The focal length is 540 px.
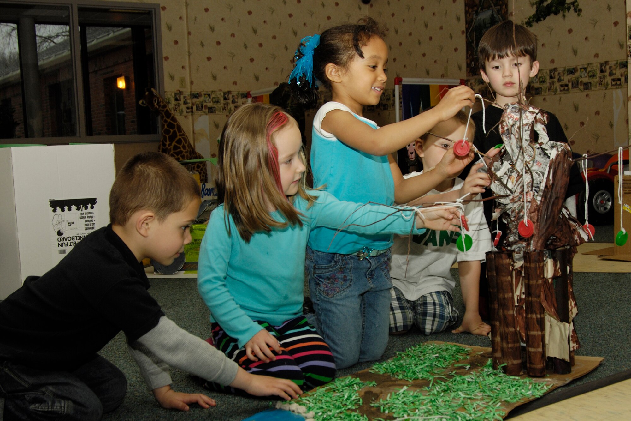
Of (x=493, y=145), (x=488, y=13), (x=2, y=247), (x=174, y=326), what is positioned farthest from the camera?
(x=488, y=13)

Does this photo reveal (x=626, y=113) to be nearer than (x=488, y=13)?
Yes

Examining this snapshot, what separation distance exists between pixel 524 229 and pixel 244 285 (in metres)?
0.60

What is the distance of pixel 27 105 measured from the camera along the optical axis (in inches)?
169

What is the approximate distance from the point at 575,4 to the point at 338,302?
3210 mm

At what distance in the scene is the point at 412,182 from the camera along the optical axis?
4.55 feet

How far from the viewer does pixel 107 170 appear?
6.82ft

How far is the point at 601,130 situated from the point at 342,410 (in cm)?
329

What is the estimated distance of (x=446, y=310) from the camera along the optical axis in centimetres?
148

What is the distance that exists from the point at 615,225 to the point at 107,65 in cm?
394

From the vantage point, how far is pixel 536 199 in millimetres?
1046

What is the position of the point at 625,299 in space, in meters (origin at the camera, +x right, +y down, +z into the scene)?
(0.97, 0.28, 1.70)

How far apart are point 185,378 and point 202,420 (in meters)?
0.25

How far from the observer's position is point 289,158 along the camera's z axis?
1195 millimetres

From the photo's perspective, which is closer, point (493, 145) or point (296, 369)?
point (296, 369)

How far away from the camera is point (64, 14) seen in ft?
14.0

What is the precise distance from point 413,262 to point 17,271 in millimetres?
1406

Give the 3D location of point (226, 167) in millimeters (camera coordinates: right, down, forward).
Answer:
(-194, -94, 1184)

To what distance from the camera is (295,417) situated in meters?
0.97

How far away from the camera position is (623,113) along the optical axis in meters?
3.45

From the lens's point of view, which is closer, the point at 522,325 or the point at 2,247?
the point at 522,325

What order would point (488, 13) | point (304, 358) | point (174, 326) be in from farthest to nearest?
point (488, 13)
point (304, 358)
point (174, 326)

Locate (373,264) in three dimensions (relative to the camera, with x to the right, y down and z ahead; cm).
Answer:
(15, 14, 137)
